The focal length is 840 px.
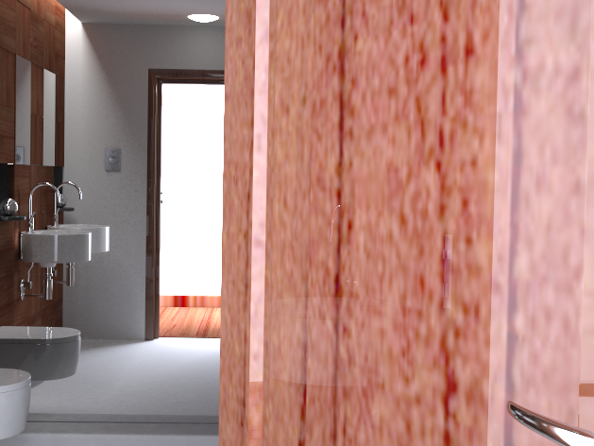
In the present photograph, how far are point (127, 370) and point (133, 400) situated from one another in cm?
13

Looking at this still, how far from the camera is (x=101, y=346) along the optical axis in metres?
3.67

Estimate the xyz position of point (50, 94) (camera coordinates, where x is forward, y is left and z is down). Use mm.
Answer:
(3597, 1069, -555)

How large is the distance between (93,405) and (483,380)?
333 centimetres

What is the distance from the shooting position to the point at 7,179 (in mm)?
3607

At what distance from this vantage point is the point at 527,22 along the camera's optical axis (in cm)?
55

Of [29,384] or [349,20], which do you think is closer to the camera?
[349,20]

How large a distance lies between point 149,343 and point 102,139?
0.92 meters

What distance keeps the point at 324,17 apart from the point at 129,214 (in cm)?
297

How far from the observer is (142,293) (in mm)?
3665

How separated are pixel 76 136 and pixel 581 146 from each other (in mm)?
3320

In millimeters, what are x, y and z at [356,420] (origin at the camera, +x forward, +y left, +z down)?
(735, -52, 172)

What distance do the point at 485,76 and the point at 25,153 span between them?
3.30 m

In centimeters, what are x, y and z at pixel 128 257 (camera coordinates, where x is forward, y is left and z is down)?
(365, 74, 15)

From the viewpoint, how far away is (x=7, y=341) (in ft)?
12.0

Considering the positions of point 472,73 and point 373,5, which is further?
point 373,5

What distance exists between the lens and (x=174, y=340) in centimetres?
368

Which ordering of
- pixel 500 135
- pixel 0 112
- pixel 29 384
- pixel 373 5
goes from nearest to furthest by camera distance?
pixel 500 135
pixel 373 5
pixel 29 384
pixel 0 112

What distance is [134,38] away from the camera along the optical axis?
11.8 feet

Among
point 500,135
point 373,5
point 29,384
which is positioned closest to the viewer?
point 500,135

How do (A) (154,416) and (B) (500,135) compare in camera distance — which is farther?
(A) (154,416)

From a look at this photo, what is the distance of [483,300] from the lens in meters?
0.59

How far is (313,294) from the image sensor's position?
80 centimetres
